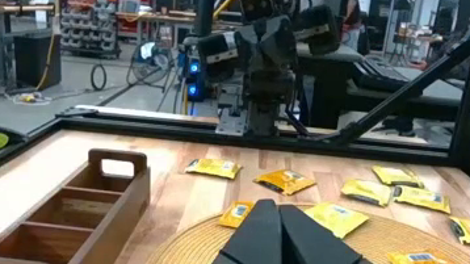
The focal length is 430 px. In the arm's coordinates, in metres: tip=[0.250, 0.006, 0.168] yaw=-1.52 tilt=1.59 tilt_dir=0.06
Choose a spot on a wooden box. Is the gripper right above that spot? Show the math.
Wooden box: at (87, 216)
Spot straight below the gripper: below the image
Error right in the image ≈ -0.163 m
Error up in the image ≈ 0.302 m
Image right, in the arm's axes = (cos(yaw), sin(yaw)) = (cos(-1.52), sin(-1.52)) = (0.051, -0.999)
Image up, in the arm's axes = (-sin(yaw), cos(yaw)) = (0.999, 0.051)
Move = error right × image right + error up × image up = -0.163 × (0.051, -0.999) + 0.302 × (0.999, 0.051) = (0.293, 0.178) m
Target = tip + move = (0.250, 0.006) + (0.293, 0.178) = (0.543, 0.184) m
Length of the move = √(0.293² + 0.178²) = 0.343 m
Lined up (within 0.02 m)? 0.343 ≥ 0.02, so no
